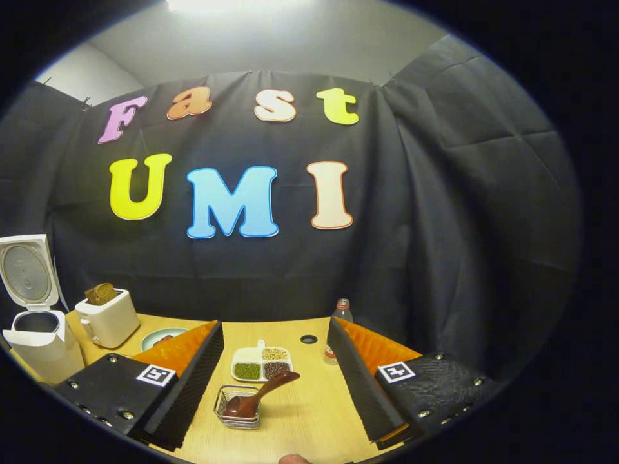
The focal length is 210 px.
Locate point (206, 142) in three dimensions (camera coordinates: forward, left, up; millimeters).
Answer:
(687, 396, 419)

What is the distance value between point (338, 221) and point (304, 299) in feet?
1.176

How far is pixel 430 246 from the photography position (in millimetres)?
640

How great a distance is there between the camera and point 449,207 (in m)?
0.610

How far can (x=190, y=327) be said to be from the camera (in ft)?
1.835

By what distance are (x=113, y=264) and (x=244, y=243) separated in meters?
0.631

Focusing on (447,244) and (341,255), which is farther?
(341,255)

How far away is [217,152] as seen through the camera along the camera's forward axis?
2.289 feet

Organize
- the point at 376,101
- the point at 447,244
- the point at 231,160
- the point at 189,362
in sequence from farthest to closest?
the point at 376,101 > the point at 231,160 > the point at 447,244 > the point at 189,362

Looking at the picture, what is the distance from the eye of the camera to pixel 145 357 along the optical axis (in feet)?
0.197

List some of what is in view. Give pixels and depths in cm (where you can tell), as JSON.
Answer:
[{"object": "bottle", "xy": [343, 314]}, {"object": "small wire chopstick holder", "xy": [238, 422]}, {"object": "rice cooker", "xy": [42, 345]}, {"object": "plate", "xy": [176, 332]}, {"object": "wooden table", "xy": [311, 412]}, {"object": "toaster", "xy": [108, 320], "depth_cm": 30.8}]

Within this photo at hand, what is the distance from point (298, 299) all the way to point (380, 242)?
15.79 inches

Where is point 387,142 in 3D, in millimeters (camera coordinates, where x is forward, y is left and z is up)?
(807, -368, 447)

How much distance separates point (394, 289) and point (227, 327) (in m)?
0.634

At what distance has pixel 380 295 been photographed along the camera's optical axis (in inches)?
29.48

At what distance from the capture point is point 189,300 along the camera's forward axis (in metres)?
0.667

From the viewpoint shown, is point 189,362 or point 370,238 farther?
point 370,238

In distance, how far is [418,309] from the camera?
631 mm
